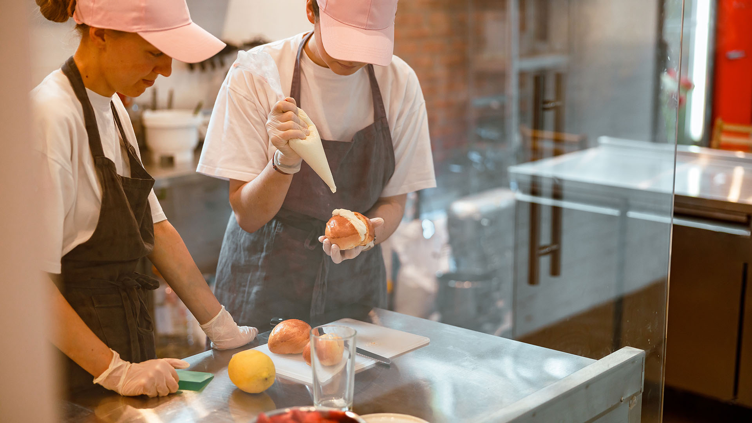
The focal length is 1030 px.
The real-world width of the drinking glass seen at 333,366 is close to 8 cm.
The piping bag seen at 298,145 lies at roughly 195 cm from the camera.
The length of the piping bag seen at 298,145 is about 32 cm.
